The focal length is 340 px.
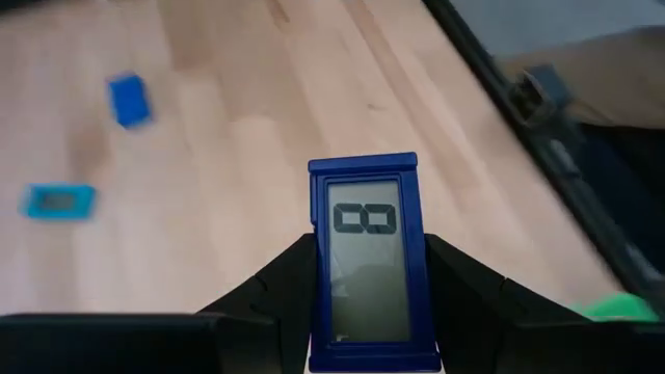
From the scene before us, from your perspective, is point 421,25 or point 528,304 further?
point 421,25

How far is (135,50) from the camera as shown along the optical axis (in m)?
0.439

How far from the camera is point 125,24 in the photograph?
457mm

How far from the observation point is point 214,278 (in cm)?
32.6

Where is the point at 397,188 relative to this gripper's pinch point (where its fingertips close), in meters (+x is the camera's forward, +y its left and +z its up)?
(-0.009, -0.008, 0.020)

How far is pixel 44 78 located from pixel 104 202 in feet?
0.698

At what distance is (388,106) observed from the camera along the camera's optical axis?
385mm

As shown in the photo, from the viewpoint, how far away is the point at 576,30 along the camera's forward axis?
0.420m

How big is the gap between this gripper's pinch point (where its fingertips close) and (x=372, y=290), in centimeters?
2.0

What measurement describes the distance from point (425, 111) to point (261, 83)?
19.8 cm

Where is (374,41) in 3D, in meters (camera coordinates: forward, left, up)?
(0.422, -0.049, 0.188)

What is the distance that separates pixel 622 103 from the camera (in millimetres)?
375

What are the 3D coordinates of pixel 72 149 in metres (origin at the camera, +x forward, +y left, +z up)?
(0.389, 0.308, 0.048)

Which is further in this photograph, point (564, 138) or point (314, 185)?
point (564, 138)

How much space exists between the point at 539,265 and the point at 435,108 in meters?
0.193

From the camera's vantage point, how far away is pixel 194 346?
36mm

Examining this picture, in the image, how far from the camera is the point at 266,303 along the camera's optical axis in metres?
0.062

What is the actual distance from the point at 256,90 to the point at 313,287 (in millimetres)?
359

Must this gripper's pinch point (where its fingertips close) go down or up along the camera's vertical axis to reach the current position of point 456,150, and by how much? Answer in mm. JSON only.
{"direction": "up", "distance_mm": 63}

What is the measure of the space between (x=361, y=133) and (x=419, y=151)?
2.61 inches

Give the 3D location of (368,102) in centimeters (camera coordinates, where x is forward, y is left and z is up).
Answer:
(38.9, -3.8, 10.2)

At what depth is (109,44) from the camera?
44.5 cm

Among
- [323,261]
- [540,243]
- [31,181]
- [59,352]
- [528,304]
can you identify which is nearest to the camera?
[59,352]

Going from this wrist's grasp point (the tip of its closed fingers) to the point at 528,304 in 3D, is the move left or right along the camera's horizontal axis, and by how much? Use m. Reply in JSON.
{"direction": "right", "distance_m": 0.026}

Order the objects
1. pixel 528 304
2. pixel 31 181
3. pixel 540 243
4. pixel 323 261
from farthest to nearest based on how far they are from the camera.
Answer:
pixel 31 181 > pixel 540 243 > pixel 323 261 > pixel 528 304

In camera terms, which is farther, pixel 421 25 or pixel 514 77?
pixel 421 25
